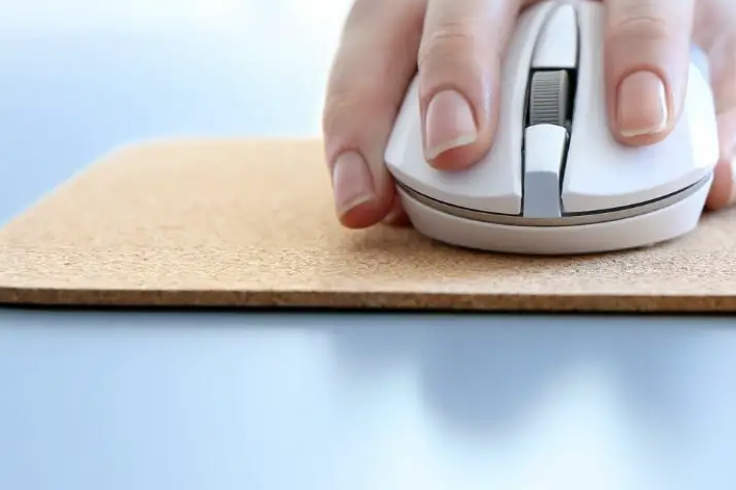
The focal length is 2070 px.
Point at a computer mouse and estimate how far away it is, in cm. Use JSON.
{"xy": [560, 154], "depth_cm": 38.9}
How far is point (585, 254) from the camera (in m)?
0.387
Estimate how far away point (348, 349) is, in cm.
34.9
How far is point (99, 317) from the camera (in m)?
0.365
